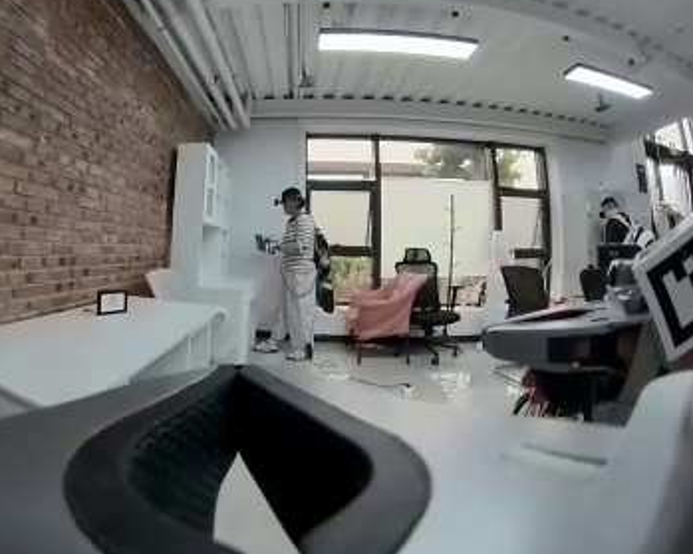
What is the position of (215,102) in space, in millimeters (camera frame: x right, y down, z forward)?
(-1260, -1802, 2529)

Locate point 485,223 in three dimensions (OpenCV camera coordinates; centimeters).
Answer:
(196.8, -68.8, 427.2)

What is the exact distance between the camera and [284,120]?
11.099ft

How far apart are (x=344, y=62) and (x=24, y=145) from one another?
113.66 inches

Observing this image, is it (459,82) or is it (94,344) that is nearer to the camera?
(94,344)

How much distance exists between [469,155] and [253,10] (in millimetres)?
3488

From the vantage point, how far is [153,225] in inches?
71.16

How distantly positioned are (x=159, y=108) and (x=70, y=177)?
1.11m

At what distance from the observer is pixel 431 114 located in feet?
11.90

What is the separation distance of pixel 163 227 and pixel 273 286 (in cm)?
168.5

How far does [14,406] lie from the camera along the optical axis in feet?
1.26

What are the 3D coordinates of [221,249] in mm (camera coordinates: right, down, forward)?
(-1222, -257, 2788)

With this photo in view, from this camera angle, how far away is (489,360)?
11.006 feet

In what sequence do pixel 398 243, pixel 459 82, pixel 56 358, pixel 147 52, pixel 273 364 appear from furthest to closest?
pixel 398 243 → pixel 459 82 → pixel 273 364 → pixel 147 52 → pixel 56 358

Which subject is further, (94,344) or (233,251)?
(233,251)

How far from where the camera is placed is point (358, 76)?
289.4cm

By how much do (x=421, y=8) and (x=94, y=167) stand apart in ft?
8.53

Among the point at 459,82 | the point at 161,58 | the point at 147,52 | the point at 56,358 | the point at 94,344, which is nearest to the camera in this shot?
the point at 56,358

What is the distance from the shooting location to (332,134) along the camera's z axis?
12.222 ft

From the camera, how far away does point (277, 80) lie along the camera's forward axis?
2.82 m

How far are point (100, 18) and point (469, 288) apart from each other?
464.6 centimetres

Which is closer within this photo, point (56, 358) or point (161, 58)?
point (56, 358)

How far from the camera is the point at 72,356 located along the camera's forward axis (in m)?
0.61
